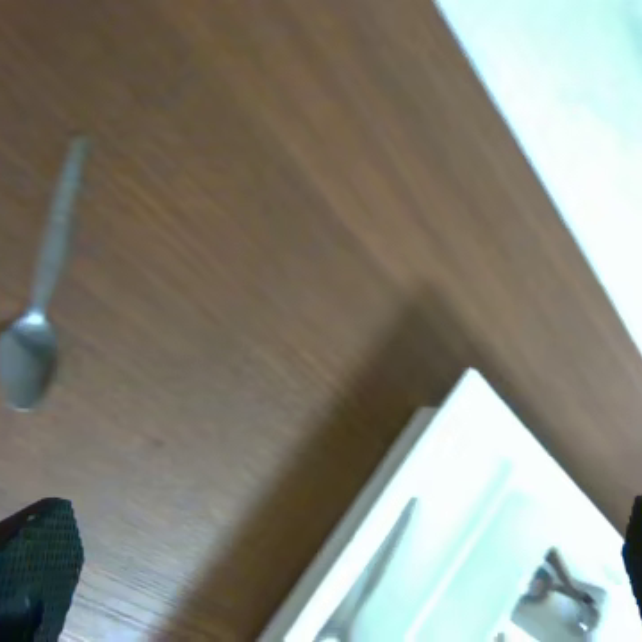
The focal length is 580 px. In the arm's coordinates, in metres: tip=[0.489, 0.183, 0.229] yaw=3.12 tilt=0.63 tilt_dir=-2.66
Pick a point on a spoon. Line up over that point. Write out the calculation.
Spoon: at (27, 341)
Going straight down, the gripper lands at: (101, 321)
Offset right in the picture ≈ -0.033 m
Offset up in the picture ≈ -0.007 m
Picture right, in the arm's axes = (cos(yaw), sin(yaw)) = (cos(3.12), sin(3.12)) = (-1.000, 0.022)
Picture up, in the arm's axes = (-sin(yaw), cos(yaw)) = (-0.022, -1.000)
Move = offset right · picture right + offset up · picture up = -0.033 · (-1.000, 0.022) + (-0.007) · (-0.022, -1.000) = (0.033, 0.006) m
Goal = tip + move = (0.489, 0.183) + (0.033, 0.006) = (0.522, 0.189) m
Length of the move = √(0.033² + 0.006²) = 0.034 m
Lined up to begin with (within 0.02 m)? 0.034 ≥ 0.02, so no
